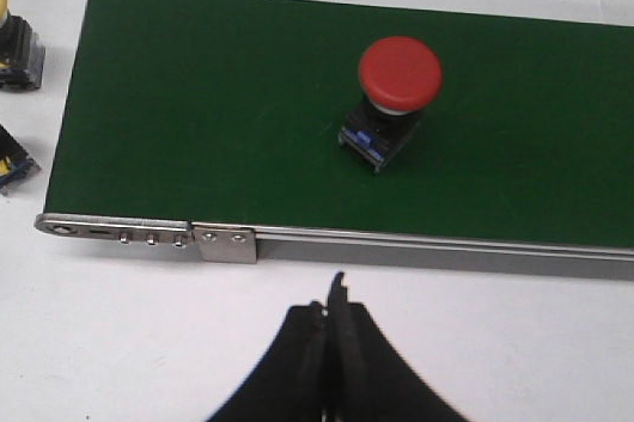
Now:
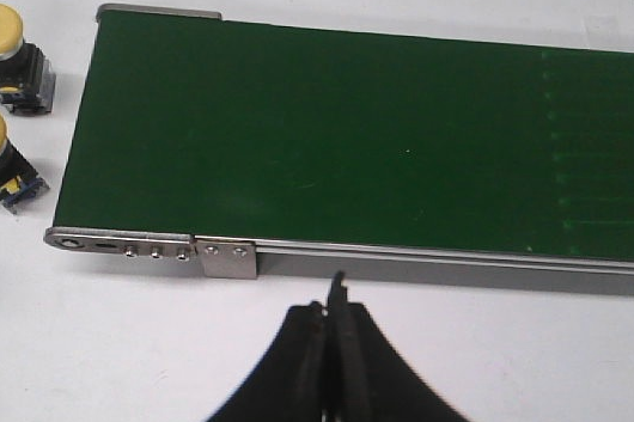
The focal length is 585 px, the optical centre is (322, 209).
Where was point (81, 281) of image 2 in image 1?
[76, 265]
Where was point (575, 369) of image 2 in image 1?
[580, 356]
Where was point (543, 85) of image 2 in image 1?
[555, 63]
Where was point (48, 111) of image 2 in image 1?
[37, 87]
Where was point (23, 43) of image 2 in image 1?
[8, 16]
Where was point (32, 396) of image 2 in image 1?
[27, 383]
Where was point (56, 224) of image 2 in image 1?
[47, 210]
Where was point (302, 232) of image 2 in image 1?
[302, 219]
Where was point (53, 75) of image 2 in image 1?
[41, 49]
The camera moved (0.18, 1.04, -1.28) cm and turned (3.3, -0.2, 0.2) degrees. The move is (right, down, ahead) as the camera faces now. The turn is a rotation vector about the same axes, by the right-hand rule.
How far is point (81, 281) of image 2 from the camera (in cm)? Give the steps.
Same point in image 1: (76, 265)
Lens distortion: small
With the camera's turn undone = (76, 265) rotated by (-3.3, 0.2, -0.2) degrees = (77, 300)
Shift in y = 300 - 281 = 19 px
Pixels from centre = 300 - 209 = 91 px
Depth = (focal length * move down - pixels from centre * move ahead) / shift = (585 * 1.04 - 91 * (-1.28)) / 19 = (608.4 - (-116.48)) / 19 = 724.88 / 19 = 38.2 cm
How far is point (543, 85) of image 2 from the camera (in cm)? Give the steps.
Same point in image 1: (555, 63)
Lens distortion: small
With the camera's turn undone = (555, 63) rotated by (-3.3, 0.2, -0.2) degrees = (554, 97)
Shift in y = 97 - 85 = 12 px
Pixels from centre = 97 - 209 = -112 px
Depth = (focal length * move down - pixels from centre * move ahead) / shift = (585 * 1.04 - (-112) * (-1.28)) / 12 = (608.4 - 143.36) / 12 = 465.04 / 12 = 38.8 cm
